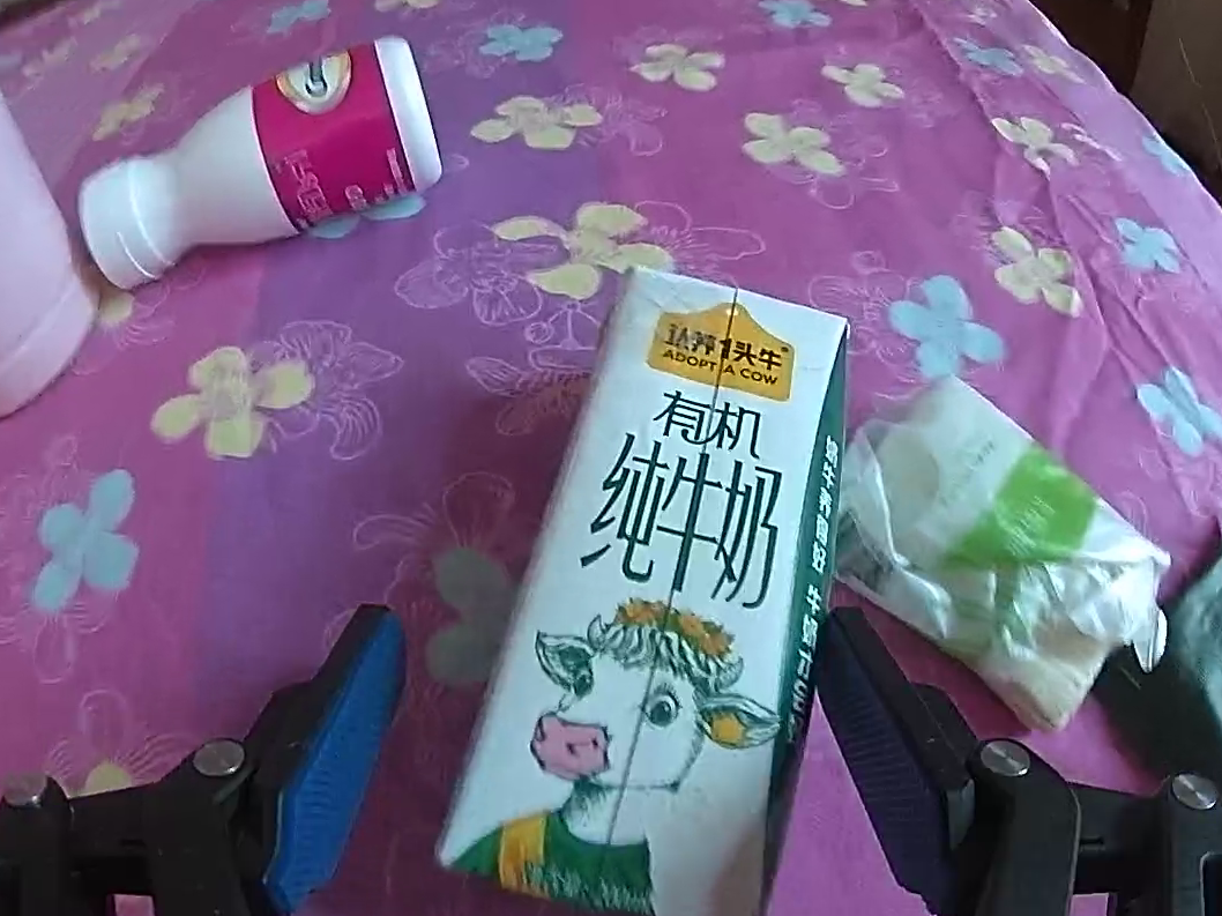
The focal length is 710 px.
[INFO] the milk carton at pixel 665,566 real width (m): 0.05
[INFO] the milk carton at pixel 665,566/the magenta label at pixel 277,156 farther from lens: magenta label
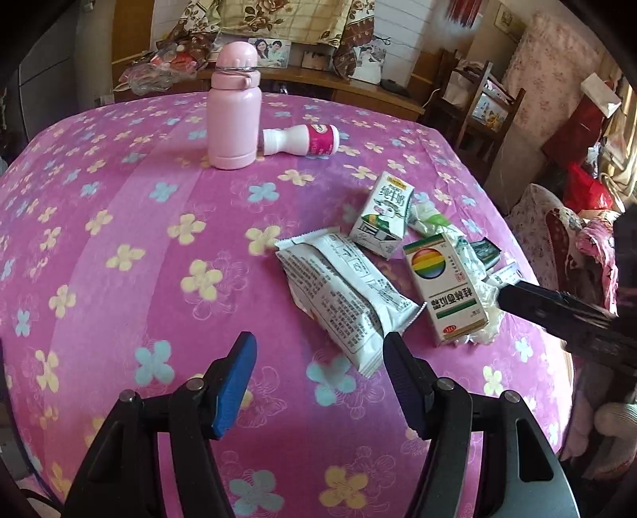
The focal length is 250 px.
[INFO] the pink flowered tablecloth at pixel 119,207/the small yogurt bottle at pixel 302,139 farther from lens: small yogurt bottle
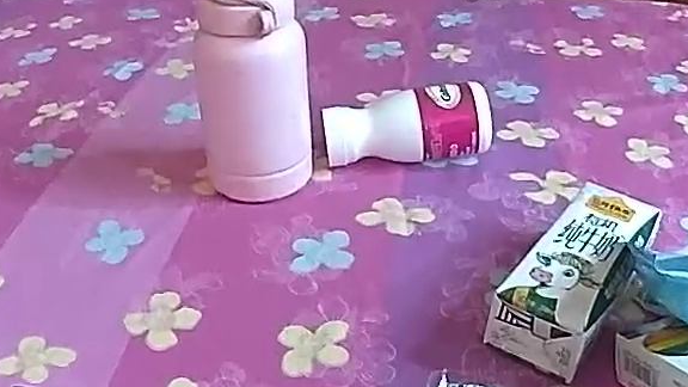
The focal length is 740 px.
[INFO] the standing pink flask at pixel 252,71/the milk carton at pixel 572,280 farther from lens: standing pink flask
